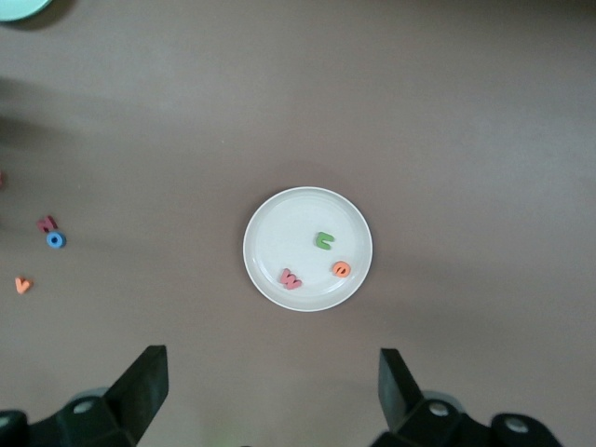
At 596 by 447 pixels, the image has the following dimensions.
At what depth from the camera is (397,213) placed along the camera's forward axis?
1.850 ft

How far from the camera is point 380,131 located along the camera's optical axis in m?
0.54

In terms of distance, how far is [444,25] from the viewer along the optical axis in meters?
0.51

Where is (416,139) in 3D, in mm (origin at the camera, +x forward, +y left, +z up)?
(543, -176, 129)

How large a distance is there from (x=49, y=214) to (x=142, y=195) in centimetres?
15.9

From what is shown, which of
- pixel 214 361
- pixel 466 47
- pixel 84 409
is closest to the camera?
pixel 84 409

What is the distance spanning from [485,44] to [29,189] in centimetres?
73.1

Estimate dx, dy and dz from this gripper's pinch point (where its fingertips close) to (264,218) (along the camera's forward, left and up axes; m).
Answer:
(0.392, 0.045, 0.070)

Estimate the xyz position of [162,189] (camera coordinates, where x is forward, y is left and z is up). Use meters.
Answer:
(0.565, 0.216, 0.056)

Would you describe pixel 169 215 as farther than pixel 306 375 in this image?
No

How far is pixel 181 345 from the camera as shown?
0.61 m

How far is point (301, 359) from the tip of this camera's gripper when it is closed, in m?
0.48

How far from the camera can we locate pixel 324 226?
563 millimetres

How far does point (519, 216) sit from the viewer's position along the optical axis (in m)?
0.56

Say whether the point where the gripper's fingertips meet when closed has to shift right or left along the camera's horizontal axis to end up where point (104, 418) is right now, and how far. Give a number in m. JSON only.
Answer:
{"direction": "left", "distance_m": 0.046}

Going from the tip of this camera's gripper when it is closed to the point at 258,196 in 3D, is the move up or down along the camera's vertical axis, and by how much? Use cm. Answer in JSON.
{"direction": "up", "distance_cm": 10.5}

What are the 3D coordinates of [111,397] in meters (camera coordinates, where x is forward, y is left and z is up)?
(0.113, 0.060, -0.055)

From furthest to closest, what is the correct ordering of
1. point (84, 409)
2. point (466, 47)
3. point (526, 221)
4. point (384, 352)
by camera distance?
point (526, 221) > point (466, 47) > point (384, 352) > point (84, 409)

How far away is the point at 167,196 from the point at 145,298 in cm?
17.9

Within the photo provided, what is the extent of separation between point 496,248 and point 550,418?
0.33 meters

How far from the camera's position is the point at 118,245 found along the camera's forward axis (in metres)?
0.58

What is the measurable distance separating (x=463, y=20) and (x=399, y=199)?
270mm

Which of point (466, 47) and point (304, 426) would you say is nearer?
point (466, 47)

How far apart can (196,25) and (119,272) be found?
15.86 inches

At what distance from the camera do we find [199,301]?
59.9cm

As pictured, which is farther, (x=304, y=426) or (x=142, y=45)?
(x=304, y=426)

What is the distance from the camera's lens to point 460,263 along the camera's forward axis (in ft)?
1.89
